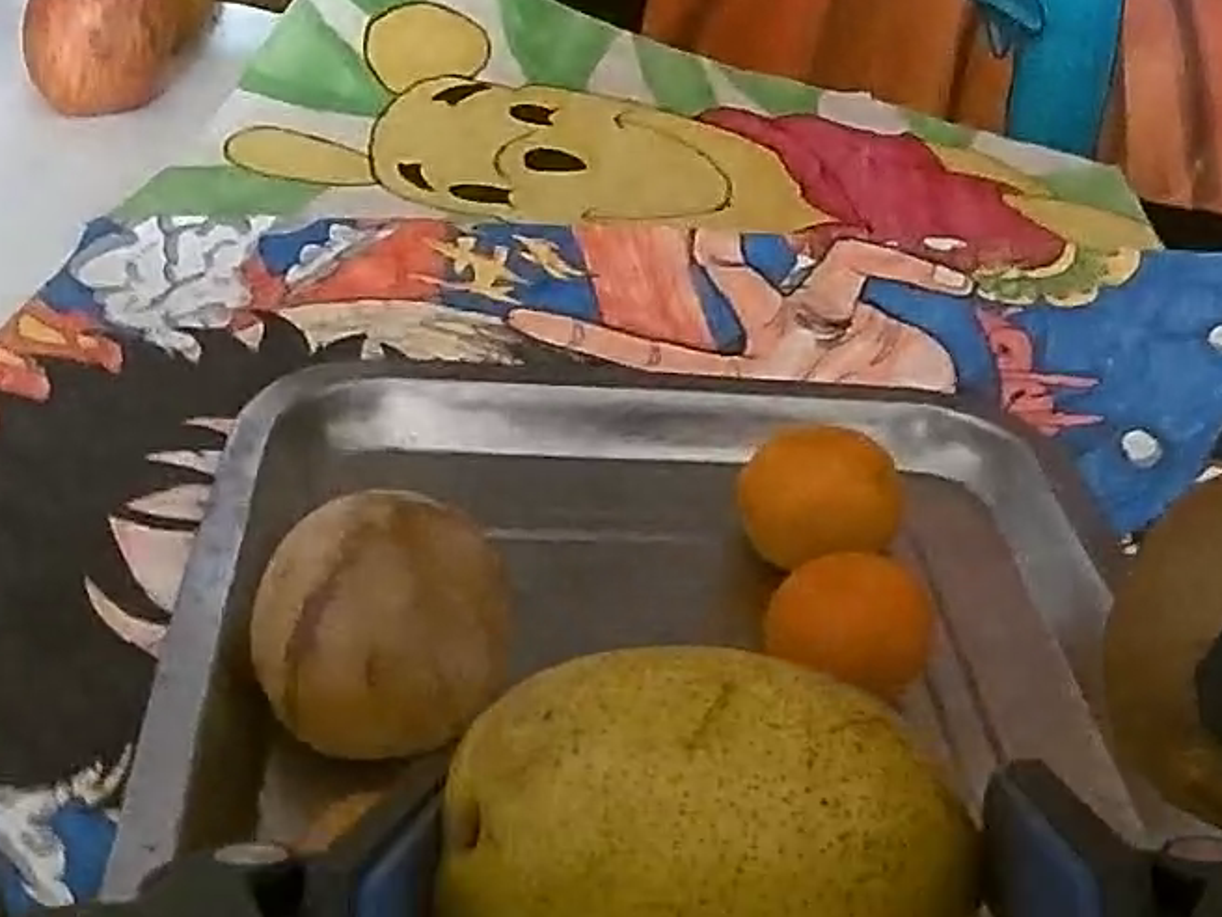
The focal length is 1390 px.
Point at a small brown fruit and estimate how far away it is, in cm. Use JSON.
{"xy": [379, 612], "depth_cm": 23.2}
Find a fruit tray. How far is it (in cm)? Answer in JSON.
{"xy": [597, 478], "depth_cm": 33.5}
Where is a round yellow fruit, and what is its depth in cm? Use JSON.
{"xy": [710, 873], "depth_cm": 11.6}
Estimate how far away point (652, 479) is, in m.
0.34
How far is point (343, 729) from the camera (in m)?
0.23
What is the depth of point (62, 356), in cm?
33.9
